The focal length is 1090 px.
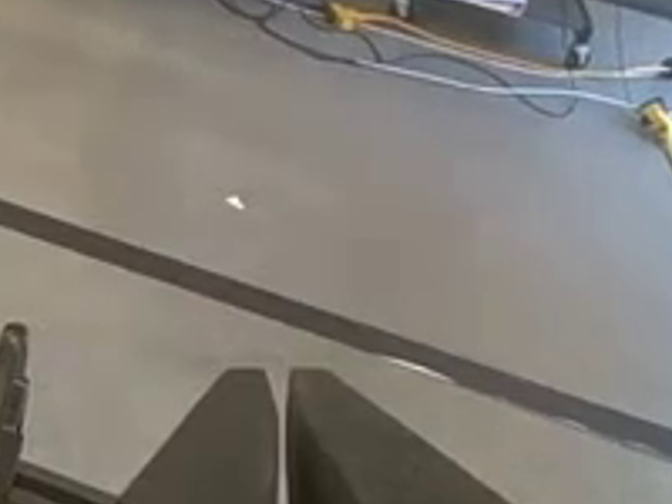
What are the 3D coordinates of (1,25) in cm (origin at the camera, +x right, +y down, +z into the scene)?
(-79.0, -53.7, 248.1)

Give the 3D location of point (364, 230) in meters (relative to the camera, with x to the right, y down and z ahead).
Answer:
(0.050, -0.045, 2.254)

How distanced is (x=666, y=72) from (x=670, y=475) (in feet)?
5.980

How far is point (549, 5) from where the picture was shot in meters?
3.243

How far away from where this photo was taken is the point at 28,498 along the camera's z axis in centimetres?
37.0

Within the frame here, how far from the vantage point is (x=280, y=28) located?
9.583 feet

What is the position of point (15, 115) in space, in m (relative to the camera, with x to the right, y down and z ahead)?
(-0.666, -0.283, 2.182)

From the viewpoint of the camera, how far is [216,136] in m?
2.369

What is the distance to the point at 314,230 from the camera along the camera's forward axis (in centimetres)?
219.6

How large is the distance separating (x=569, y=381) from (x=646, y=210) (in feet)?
2.589

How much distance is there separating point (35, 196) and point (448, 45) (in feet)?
4.928

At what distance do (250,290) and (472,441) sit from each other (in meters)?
0.467

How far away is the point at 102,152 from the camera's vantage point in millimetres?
2182

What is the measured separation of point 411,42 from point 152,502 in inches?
121.11

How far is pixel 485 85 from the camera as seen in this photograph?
3.008 metres

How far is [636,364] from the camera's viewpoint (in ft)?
7.130

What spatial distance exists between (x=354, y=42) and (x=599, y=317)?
1.107 metres

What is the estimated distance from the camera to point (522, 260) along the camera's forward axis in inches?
92.44
